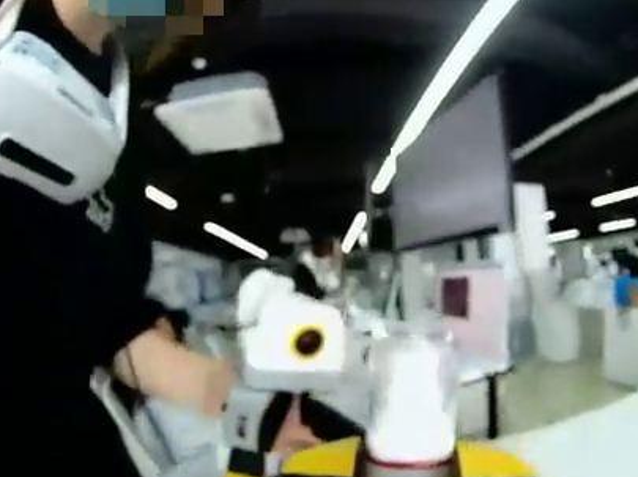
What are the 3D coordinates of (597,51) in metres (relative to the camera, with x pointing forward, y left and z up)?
(1.655, -1.985, 1.650)

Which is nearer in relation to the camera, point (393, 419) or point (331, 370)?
point (393, 419)

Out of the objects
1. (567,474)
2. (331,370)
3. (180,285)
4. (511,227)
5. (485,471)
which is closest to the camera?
(485,471)

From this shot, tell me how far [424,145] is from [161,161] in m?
3.80

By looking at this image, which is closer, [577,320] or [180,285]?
[577,320]

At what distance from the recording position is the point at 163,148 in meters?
3.55

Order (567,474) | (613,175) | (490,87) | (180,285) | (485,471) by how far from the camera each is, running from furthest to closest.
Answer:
(180,285) > (613,175) > (490,87) > (567,474) > (485,471)

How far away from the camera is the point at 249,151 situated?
3.83 metres

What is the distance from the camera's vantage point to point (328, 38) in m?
2.14

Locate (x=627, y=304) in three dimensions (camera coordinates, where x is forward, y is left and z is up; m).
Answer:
(1.864, -2.530, -0.469)

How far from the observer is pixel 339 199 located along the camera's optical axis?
5.15 m

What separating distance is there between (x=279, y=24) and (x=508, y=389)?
350.1 cm

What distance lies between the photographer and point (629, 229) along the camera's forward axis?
3612 millimetres

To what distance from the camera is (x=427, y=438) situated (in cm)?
8.6

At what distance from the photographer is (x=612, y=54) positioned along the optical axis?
1601mm

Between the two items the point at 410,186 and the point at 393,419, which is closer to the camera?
the point at 393,419

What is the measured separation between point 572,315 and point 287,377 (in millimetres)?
3696

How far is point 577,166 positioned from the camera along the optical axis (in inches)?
138.35

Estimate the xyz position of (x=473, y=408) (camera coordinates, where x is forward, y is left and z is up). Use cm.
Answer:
(182.0, -97.8, -112.0)

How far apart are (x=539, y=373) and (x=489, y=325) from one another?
112.51 inches

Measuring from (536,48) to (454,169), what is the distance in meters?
2.18

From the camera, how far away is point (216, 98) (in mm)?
2287

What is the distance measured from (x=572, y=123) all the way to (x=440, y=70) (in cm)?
177.3
